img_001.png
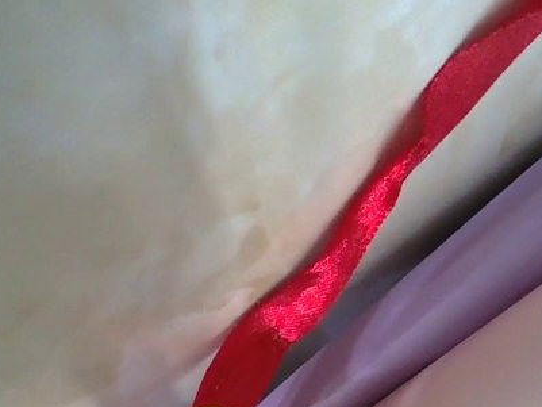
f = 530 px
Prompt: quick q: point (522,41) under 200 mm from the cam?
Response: yes

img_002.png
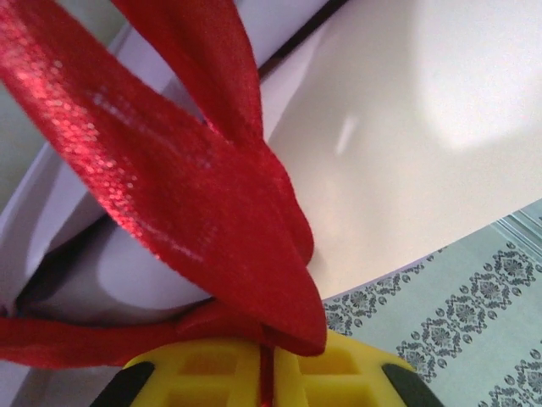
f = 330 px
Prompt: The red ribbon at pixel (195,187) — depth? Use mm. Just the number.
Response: 49

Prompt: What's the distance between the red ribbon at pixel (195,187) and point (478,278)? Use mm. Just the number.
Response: 674

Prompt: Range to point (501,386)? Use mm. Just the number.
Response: 523

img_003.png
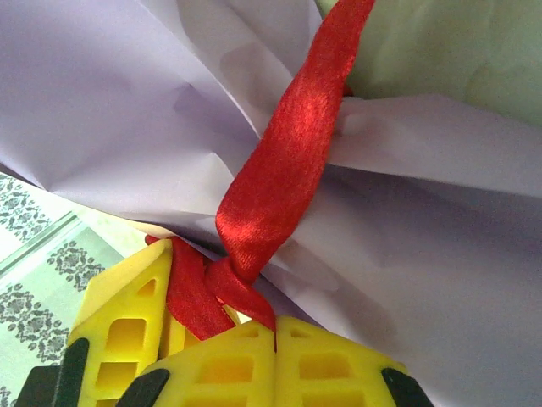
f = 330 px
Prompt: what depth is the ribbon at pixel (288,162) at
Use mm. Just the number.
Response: 75

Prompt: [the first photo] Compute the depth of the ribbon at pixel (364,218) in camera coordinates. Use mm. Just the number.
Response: 110

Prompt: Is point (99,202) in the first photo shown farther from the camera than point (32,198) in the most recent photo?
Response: no

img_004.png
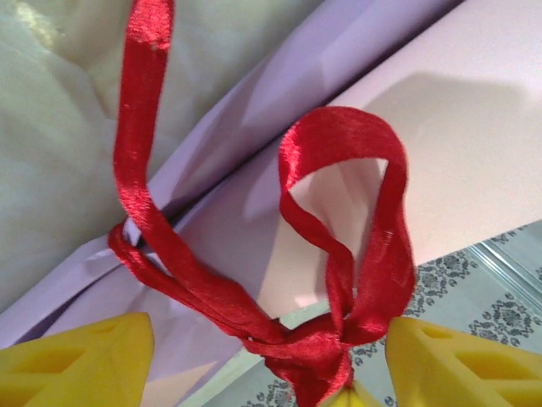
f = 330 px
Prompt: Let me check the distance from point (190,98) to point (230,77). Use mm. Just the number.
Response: 16

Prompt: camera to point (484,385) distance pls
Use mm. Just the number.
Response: 58

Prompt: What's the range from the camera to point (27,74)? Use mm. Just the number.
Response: 81

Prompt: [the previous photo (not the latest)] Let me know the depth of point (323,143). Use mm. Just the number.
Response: 73

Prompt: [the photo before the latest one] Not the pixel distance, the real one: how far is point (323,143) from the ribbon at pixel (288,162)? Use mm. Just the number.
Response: 9

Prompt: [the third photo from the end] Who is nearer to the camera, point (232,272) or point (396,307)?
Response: point (232,272)

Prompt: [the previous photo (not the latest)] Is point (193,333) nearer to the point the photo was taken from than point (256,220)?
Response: no

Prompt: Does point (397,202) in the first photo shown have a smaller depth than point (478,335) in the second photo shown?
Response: yes

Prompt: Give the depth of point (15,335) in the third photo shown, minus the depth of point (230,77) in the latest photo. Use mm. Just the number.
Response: 551

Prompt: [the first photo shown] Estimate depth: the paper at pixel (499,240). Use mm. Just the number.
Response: 125

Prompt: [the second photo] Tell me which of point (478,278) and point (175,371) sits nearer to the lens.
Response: point (175,371)

